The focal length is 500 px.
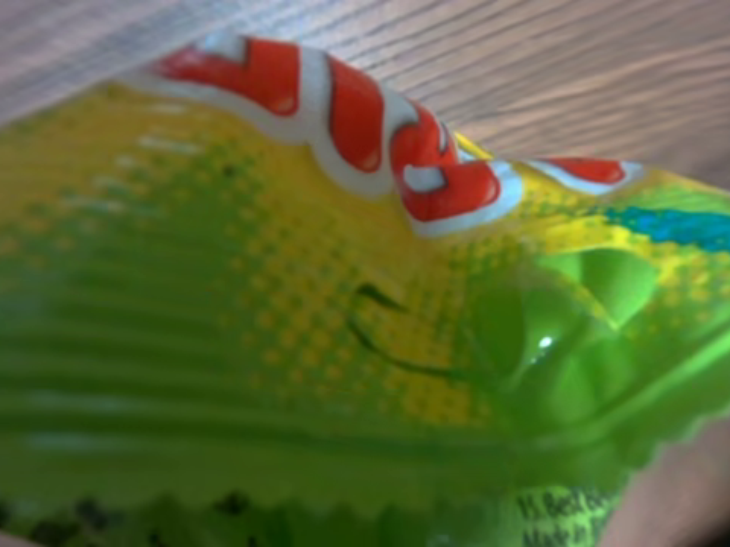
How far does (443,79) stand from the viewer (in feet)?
0.794

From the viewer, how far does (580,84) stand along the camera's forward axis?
0.259 meters

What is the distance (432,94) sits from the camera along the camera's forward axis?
0.243 m

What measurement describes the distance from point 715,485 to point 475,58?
36.8 centimetres

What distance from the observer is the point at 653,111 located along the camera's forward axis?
27.3 cm

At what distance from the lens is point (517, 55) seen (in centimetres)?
24.8

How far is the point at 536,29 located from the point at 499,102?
0.136 feet

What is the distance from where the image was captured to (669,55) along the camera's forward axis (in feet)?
0.879

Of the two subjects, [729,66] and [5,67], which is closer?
[5,67]

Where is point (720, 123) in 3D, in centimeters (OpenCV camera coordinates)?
(21.8, -9.2, 28.6)

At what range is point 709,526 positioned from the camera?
0.373 m

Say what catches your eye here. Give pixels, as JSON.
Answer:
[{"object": "snack packet", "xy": [368, 335]}]

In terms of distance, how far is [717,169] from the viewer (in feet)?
0.959

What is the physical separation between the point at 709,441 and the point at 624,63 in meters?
0.280

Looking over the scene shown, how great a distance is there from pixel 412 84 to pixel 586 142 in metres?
0.106

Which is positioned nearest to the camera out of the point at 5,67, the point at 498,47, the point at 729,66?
the point at 5,67

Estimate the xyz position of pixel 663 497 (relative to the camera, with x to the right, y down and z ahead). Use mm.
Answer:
(224, 169, 351)

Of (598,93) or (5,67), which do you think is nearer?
(5,67)
